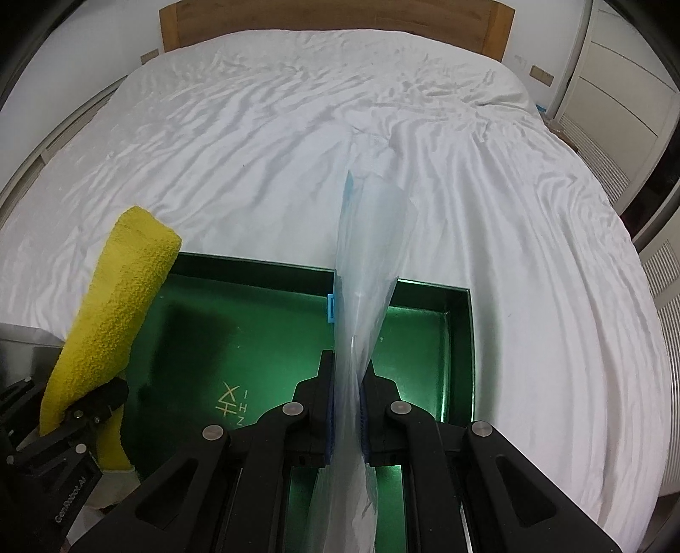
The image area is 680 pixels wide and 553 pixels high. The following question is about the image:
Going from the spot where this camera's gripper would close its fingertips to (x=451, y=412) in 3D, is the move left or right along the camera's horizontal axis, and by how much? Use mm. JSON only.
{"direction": "right", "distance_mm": 67}

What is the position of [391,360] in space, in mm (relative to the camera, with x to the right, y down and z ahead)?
(30, 46, 165)

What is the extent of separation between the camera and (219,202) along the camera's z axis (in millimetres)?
240

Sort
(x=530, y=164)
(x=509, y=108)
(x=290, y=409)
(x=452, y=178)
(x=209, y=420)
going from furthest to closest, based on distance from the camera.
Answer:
(x=509, y=108) > (x=530, y=164) > (x=452, y=178) > (x=209, y=420) > (x=290, y=409)

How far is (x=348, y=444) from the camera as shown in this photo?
0.09 metres

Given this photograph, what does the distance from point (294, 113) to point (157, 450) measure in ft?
1.53

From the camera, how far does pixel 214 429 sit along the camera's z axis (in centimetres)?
6.4

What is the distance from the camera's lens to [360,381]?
10.0cm

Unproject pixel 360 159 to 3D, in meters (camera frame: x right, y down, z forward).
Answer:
(0.018, -0.154, 0.281)

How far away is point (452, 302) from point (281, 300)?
0.404ft

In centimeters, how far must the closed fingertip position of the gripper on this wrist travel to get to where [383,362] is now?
4.4

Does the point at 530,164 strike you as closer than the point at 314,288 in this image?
No

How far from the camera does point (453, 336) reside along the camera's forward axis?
17.1 cm

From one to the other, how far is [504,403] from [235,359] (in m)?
0.19

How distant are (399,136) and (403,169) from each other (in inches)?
3.67

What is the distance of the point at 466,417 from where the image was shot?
0.429 ft

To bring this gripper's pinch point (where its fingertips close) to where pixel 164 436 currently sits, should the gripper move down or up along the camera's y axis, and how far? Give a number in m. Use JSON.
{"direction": "down", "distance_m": 0.065}

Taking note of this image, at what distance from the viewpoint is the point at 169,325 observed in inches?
6.62

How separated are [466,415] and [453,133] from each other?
1.381ft

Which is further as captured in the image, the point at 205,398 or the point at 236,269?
the point at 236,269

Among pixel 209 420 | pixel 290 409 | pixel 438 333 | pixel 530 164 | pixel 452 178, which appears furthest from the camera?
pixel 530 164

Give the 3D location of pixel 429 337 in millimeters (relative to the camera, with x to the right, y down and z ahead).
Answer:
(59, 33, 175)

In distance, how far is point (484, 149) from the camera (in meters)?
0.34

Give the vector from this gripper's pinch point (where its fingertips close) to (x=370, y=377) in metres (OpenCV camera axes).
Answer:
(0.009, -0.002, -0.029)

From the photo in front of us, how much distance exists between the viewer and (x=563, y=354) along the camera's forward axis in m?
0.17

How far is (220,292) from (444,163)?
0.30 metres

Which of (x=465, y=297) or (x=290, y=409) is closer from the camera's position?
(x=290, y=409)
